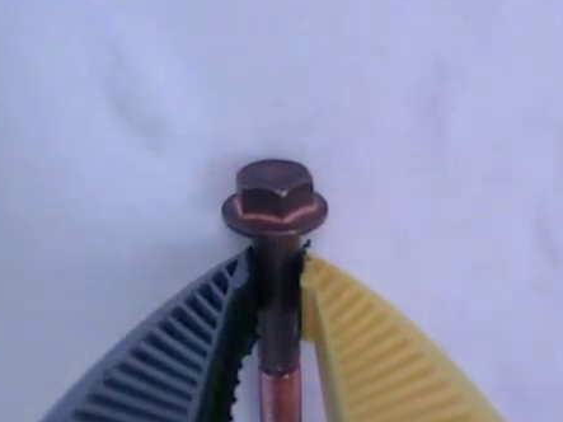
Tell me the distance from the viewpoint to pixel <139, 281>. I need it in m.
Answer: The depth is 0.14 m.
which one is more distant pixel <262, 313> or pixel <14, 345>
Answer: Probably pixel <14, 345>.
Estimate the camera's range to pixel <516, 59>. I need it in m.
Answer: Looks like 0.11 m.
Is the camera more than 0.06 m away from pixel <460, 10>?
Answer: yes
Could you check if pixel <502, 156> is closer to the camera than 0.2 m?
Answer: yes
